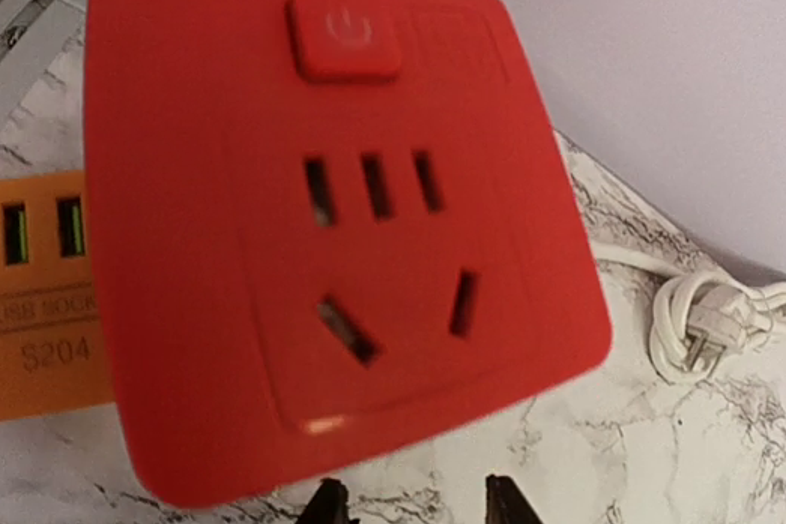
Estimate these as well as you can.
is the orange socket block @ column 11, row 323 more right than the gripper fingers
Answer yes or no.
no
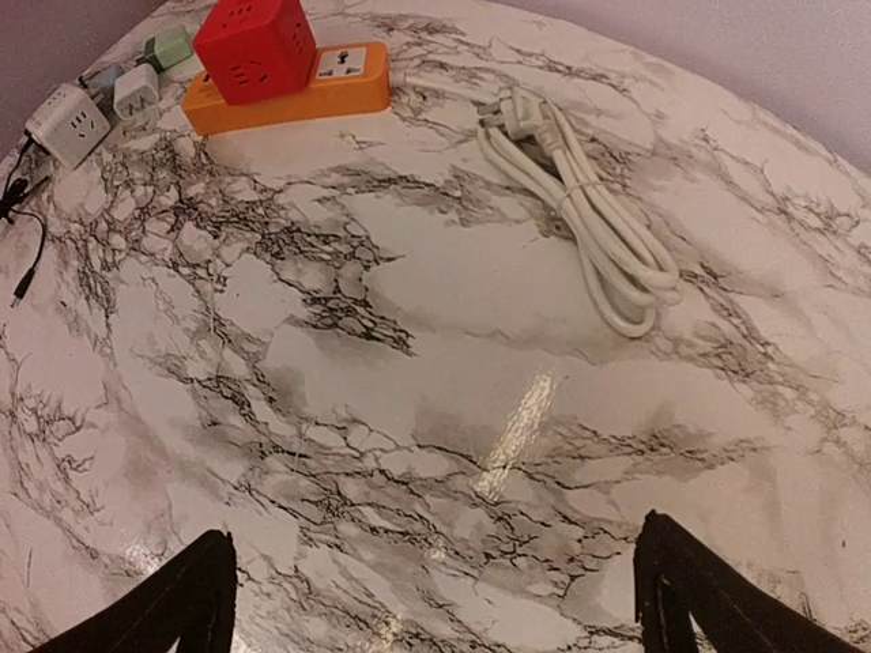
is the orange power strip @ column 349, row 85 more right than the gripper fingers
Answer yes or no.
no
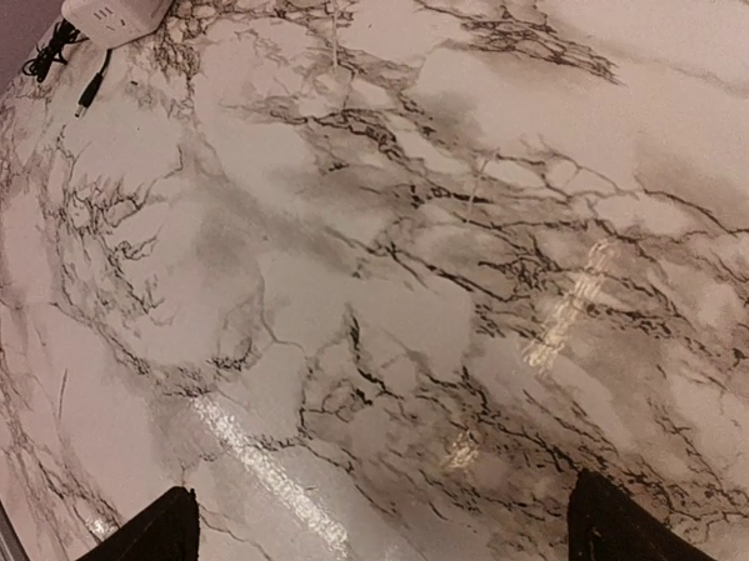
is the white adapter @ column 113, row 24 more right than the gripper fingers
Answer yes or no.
no
